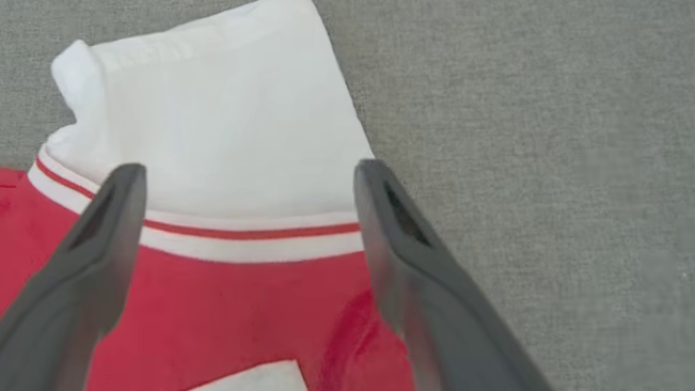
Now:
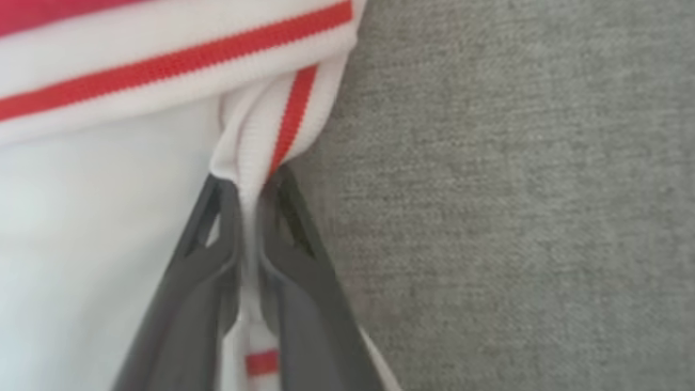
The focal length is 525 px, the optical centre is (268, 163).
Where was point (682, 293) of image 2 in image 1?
out of view
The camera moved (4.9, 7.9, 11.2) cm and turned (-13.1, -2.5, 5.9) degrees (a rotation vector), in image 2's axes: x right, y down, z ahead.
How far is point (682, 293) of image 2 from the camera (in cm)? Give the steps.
Match in image 1: out of view, so can't triangulate
Depth ≈ 8.8 cm
